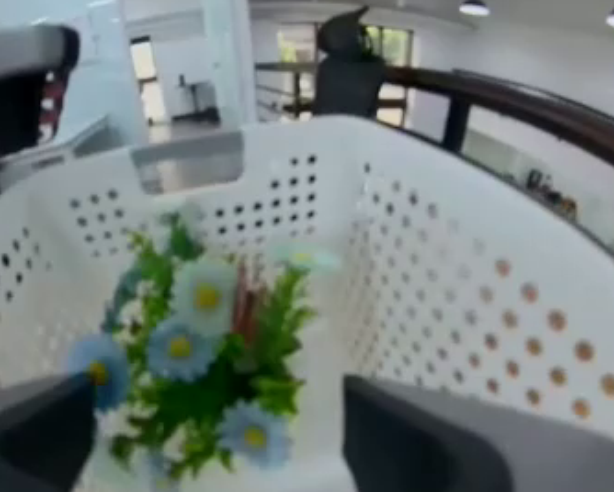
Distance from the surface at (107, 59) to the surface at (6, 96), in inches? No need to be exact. 106 in
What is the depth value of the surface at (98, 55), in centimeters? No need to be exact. 164 cm
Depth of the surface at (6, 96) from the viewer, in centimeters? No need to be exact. 8 cm
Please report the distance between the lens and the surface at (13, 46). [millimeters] 62 mm
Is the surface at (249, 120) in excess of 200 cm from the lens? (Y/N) Y
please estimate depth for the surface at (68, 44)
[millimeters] 84 mm
